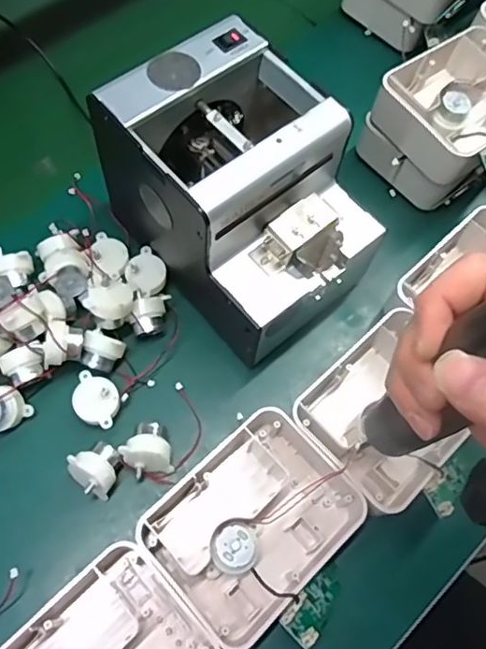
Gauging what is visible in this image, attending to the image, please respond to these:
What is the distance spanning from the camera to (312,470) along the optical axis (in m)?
0.414

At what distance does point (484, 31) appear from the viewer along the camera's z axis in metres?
0.491

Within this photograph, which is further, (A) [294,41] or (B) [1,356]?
(A) [294,41]

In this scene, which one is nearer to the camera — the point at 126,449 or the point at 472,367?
the point at 472,367

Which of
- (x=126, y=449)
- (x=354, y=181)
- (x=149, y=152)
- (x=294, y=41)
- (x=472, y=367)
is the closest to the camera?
(x=472, y=367)

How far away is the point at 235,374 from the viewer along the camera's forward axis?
0.446m

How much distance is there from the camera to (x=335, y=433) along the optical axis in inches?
16.98

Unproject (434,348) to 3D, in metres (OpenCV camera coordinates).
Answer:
(0.076, 0.009, 0.230)

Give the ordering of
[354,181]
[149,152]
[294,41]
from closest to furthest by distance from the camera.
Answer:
[149,152] → [354,181] → [294,41]

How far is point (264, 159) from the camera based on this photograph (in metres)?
0.350

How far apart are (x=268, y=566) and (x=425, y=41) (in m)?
0.503

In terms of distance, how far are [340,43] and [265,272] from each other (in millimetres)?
345

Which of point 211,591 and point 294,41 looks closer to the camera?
point 211,591

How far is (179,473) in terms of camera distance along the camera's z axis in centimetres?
41.5

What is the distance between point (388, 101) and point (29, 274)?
1.049 feet

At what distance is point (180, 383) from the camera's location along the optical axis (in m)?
0.438

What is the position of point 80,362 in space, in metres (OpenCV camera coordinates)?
(-0.120, 0.028, 0.420)

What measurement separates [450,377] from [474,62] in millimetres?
399

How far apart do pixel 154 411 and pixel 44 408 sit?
0.081 metres

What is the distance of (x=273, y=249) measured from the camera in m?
0.394

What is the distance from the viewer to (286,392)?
1.453 feet

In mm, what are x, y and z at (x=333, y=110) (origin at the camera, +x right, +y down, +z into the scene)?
(58, -138, 367)

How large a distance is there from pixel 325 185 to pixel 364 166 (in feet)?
0.406
